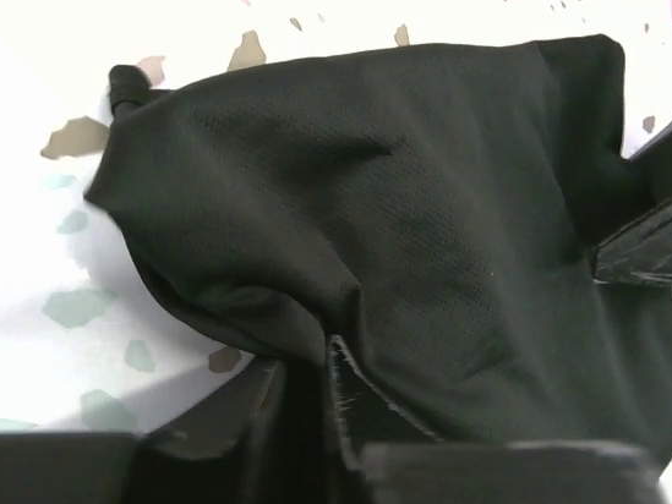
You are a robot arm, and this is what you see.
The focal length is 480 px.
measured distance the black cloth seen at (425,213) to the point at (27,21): 0.128 m
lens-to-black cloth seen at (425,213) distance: 0.166 m
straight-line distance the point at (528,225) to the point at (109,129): 0.168 m
